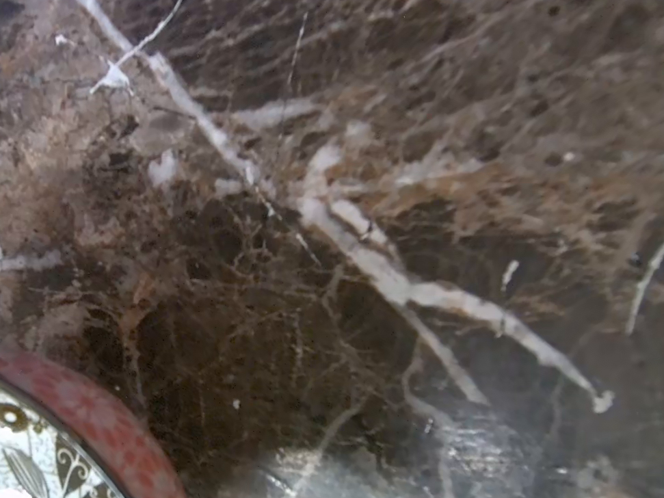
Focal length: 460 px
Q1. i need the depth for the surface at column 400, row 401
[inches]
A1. 4.8 in.

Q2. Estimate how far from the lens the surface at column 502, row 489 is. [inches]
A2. 4.9 in.

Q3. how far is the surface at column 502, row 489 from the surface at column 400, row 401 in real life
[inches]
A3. 1.2 in.

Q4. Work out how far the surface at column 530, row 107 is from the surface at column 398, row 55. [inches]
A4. 1.1 in.

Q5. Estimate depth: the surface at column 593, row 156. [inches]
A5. 4.6 in.

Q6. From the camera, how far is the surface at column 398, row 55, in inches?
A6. 4.6 in.

